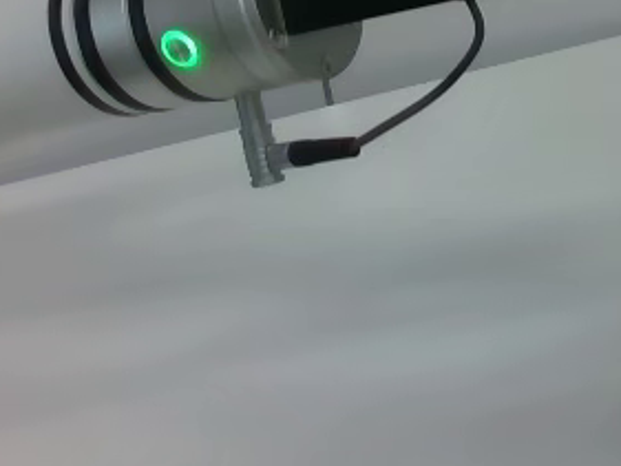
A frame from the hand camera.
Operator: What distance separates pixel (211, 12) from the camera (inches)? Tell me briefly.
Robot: The distance between the lens and pixel (211, 12) is 15.1 in.
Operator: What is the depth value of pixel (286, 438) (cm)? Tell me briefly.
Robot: The camera is separated from pixel (286, 438) by 50.3 cm.
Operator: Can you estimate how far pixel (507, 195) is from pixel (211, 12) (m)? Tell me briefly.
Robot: The distance from pixel (211, 12) to pixel (507, 195) is 0.288 m.
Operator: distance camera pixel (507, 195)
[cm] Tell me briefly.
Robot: The z-distance from the camera to pixel (507, 195) is 63.9 cm.
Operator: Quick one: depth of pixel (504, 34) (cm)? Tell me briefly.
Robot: The z-distance from the camera to pixel (504, 34) is 79.9 cm.
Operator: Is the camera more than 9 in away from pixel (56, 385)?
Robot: Yes.
